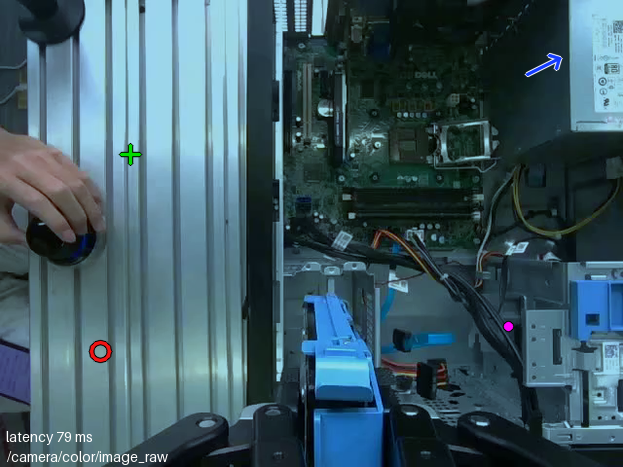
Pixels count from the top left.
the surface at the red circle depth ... 46 centimetres
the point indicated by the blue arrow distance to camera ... 32 centimetres
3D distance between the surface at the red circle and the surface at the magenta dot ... 48 centimetres
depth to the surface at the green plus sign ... 46 centimetres
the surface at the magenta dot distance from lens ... 45 centimetres
